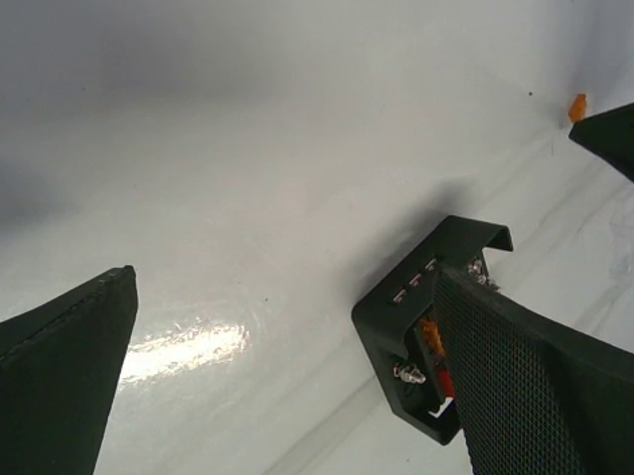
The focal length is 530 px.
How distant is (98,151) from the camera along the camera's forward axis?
16.7 cm

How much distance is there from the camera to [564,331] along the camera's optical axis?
0.332ft

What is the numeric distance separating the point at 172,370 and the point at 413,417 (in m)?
0.138

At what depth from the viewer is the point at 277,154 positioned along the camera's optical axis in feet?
0.696

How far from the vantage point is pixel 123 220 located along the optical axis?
178 mm

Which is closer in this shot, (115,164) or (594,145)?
(115,164)

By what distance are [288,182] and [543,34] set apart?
0.654 feet

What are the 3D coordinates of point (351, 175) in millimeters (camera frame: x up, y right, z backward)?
(28, 16, -240)

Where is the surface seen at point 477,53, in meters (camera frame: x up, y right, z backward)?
(0.097, 0.084, -0.278)

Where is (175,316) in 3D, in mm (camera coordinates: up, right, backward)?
(-30, -54, -199)

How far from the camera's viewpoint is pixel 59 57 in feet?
0.503

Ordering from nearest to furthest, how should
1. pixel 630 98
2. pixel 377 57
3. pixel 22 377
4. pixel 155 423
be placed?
1. pixel 22 377
2. pixel 155 423
3. pixel 377 57
4. pixel 630 98

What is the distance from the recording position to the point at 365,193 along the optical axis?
248 millimetres

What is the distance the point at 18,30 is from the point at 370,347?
0.200 m

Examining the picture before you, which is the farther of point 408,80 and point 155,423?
point 408,80

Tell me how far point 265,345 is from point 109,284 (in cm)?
11.2

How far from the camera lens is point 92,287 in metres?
0.123

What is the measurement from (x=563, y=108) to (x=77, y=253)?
310 mm

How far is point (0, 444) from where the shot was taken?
0.081 meters

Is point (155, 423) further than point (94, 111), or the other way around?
point (155, 423)

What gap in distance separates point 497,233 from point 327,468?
0.482 feet

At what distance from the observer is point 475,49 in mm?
277

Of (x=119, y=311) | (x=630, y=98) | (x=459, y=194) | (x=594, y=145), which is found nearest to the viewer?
(x=119, y=311)
